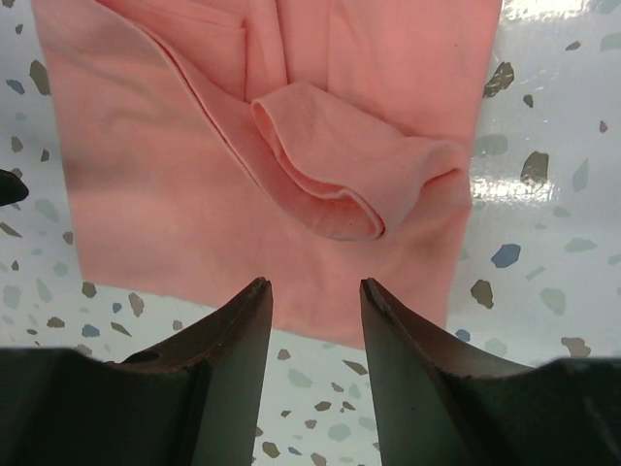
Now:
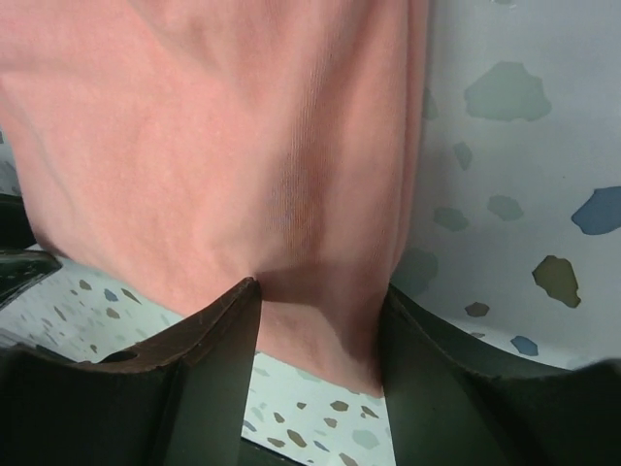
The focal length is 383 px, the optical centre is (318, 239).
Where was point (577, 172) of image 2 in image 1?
[494, 236]
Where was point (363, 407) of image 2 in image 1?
[344, 402]
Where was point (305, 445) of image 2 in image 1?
[278, 454]
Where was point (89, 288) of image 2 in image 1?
[62, 325]
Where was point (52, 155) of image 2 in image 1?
[121, 202]
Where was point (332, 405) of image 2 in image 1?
[316, 406]
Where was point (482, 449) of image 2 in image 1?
on the gripper
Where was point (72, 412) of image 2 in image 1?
on the gripper
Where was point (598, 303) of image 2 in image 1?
[501, 305]
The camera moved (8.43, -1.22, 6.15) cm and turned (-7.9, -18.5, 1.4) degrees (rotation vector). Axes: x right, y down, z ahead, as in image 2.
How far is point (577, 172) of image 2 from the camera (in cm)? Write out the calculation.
Match in image 1: (494, 236)
Lens distortion: small
With the camera's turn undone = (494, 236) rotated by (7.9, 18.5, -1.4) degrees = (681, 168)
Shift in x = 681 - 577 = 104 px
Pixels from centre = 681 - 318 = 363 px
Depth = (focal length · move right - pixels from centre · move ahead) / shift = (383 · 8.43 - 363 · 6.15) / 104 = (3228.69 - 2232.45) / 104 = 996.24 / 104 = 9.6 cm
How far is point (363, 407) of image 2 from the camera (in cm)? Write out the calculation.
Match in image 1: (344, 402)
Lens distortion: small
With the camera's turn undone = (344, 402) rotated by (7.9, 18.5, -1.4) degrees = (475, 350)
Shift in x = 475 - 363 = 112 px
Pixels from centre = 475 - 318 = 157 px
Depth = (focal length · move right - pixels from centre · move ahead) / shift = (383 · 8.43 - 157 · 6.15) / 112 = (3228.69 - 965.55) / 112 = 2263.14 / 112 = 20.2 cm
